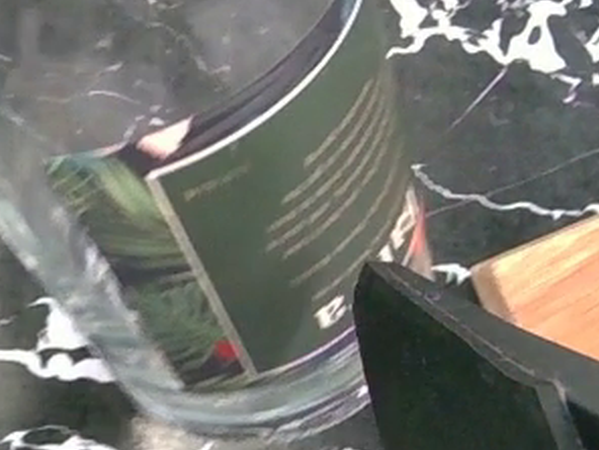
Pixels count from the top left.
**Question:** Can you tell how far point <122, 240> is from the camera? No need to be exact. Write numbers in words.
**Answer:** fifteen centimetres

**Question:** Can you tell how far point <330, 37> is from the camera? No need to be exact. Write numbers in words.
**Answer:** fifteen centimetres

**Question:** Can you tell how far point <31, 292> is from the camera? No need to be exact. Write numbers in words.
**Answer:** twenty-five centimetres

